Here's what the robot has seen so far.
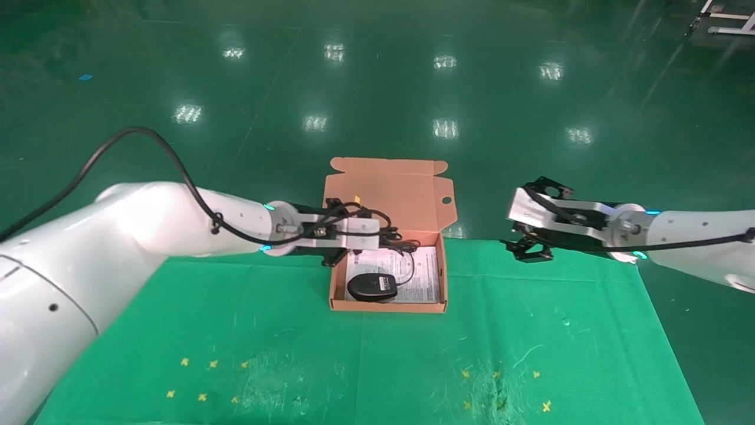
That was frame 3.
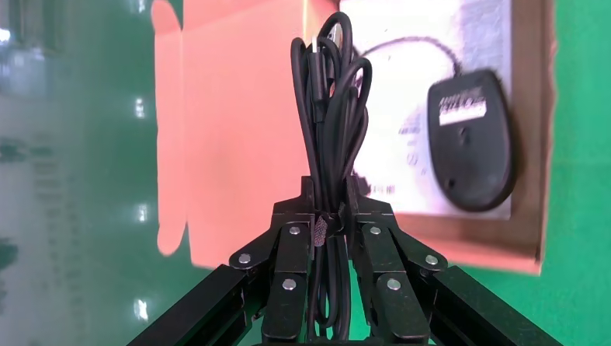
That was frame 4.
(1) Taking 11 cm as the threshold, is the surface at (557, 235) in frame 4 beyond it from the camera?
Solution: yes
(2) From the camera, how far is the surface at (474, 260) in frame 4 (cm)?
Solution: 26.1 cm
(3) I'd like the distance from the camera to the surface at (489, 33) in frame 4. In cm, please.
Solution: 24.6 cm
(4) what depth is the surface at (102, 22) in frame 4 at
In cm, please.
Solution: 57.7 cm
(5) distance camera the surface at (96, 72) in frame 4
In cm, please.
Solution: 59.7 cm
